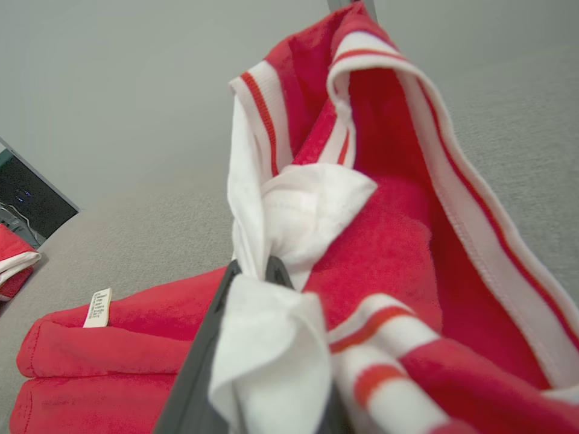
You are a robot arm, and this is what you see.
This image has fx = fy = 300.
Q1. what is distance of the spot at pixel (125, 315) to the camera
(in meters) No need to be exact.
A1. 0.19 m

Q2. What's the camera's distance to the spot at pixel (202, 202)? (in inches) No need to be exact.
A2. 12 in

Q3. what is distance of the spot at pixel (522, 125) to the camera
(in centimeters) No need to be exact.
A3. 24 cm

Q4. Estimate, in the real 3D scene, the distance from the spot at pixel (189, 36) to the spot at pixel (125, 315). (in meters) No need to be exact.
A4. 0.53 m

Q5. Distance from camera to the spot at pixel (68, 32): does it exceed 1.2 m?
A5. No

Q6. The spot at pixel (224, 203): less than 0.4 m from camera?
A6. Yes

